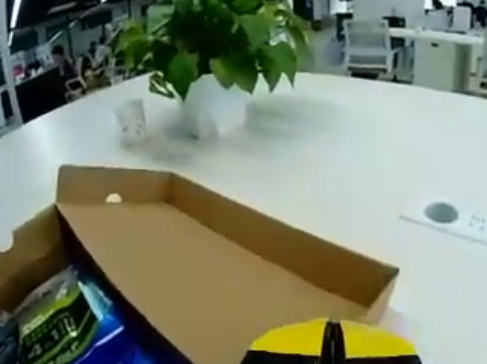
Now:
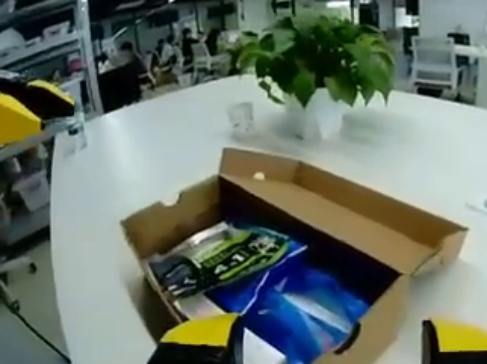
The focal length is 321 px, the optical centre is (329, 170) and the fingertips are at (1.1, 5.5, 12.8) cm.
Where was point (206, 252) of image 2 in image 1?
[35, 319]
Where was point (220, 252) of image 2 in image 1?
[44, 322]
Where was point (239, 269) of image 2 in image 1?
[49, 357]
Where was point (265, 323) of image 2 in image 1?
out of view
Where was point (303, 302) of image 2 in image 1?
out of view
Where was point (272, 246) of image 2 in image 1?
[86, 324]
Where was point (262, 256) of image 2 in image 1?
[74, 337]
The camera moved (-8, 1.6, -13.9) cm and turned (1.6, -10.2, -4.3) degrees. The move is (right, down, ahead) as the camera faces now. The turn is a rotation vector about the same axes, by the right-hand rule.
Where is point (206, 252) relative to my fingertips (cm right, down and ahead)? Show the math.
Match in image 1: (35, 319)
Lens distortion: too large to triangulate
Depth by eye ≈ 33.0 cm
Right of the camera ≈ -13.7 cm
Down from the camera ≈ 9.2 cm
Offset = (right, down, depth) - fingertips = (-13.7, 9.2, 33.0) - (1.1, 5.5, 12.8) = (-14.8, 3.7, 20.2) cm
If I closed now, would that point be between the fingertips? no
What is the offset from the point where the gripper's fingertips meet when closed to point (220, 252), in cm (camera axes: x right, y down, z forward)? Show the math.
Match in image 1: (44, 322)
Lens distortion: too large to triangulate
Depth by eye ≈ 32.5 cm
Right of the camera ≈ -11.9 cm
Down from the camera ≈ 8.9 cm
Offset = (right, down, depth) - fingertips = (-11.9, 8.9, 32.5) - (1.1, 5.5, 12.8) = (-13.0, 3.4, 19.7) cm
If I closed now, would that point be between the fingertips? no
